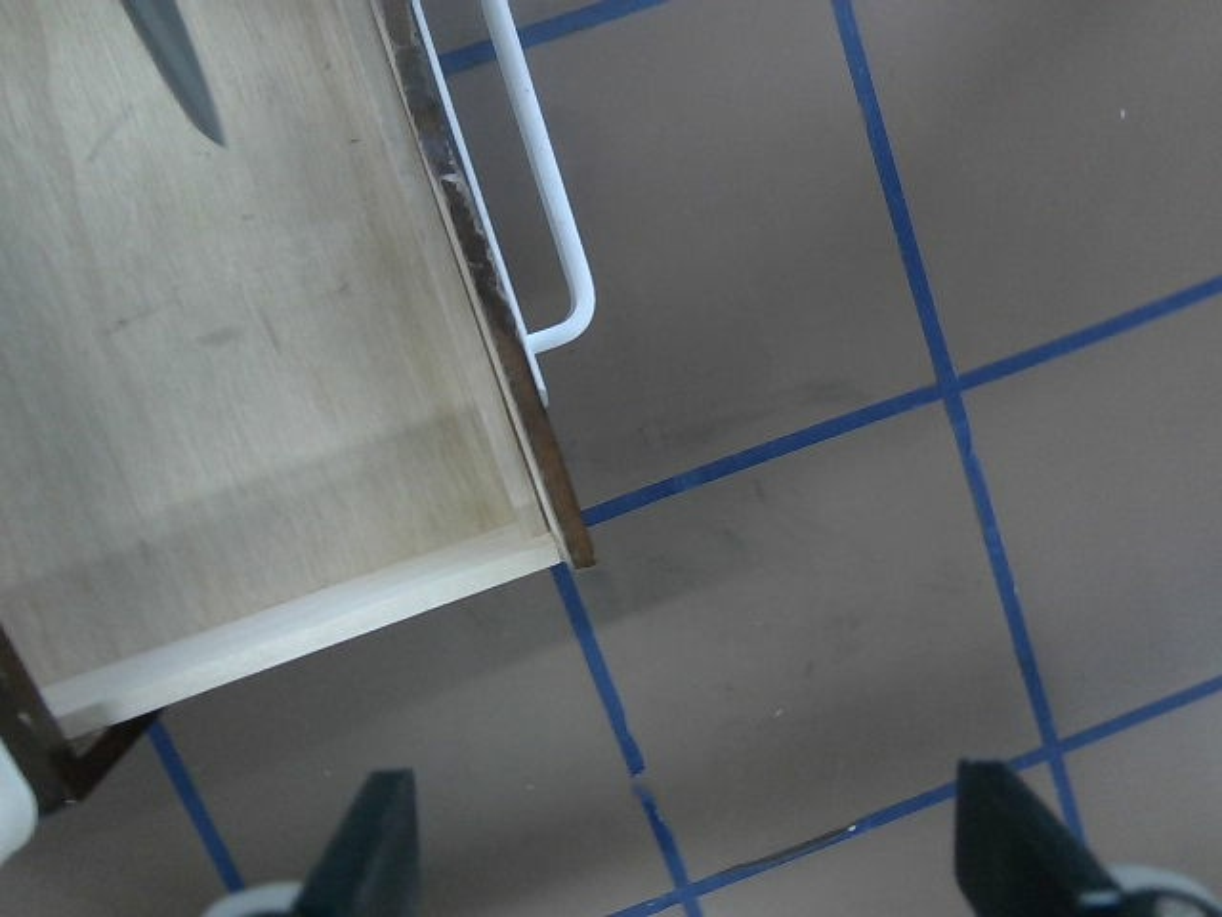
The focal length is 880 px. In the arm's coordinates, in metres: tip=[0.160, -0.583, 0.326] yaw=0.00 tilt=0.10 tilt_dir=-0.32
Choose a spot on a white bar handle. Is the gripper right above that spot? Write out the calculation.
White bar handle: at (510, 58)
Where the gripper would land: (581, 491)
Offset right in the image ≈ -0.030 m
Offset up in the image ≈ 0.181 m
Image right, in the arm's axes = (cos(yaw), sin(yaw)) = (cos(0.00), sin(0.00)) = (1.000, 0.000)
Image up, in the arm's axes = (-sin(yaw), cos(yaw)) = (0.000, 1.000)
Move = offset right × image right + offset up × image up = -0.030 × (1.000, 0.000) + 0.181 × (0.000, 1.000) = (-0.030, 0.181) m
Goal = tip + move = (0.160, -0.583) + (-0.030, 0.181) = (0.130, -0.402) m
Length of the move = √((-0.030)² + 0.181²) = 0.183 m
Lined up (within 0.02 m)? 0.183 ≥ 0.02, so no
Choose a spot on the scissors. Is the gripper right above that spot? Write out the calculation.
Scissors: at (176, 75)
Where the gripper would land: (581, 491)
Offset right in the image ≈ -0.105 m
Offset up in the image ≈ 0.142 m
Image right, in the arm's axes = (cos(yaw), sin(yaw)) = (cos(0.00), sin(0.00)) = (1.000, 0.000)
Image up, in the arm's axes = (-sin(yaw), cos(yaw)) = (0.000, 1.000)
Move = offset right × image right + offset up × image up = -0.105 × (1.000, 0.000) + 0.142 × (0.000, 1.000) = (-0.105, 0.142) m
Goal = tip + move = (0.160, -0.583) + (-0.105, 0.142) = (0.055, -0.441) m
Length of the move = √((-0.105)² + 0.142²) = 0.177 m
Lined up (within 0.02 m)? 0.177 ≥ 0.02, so no
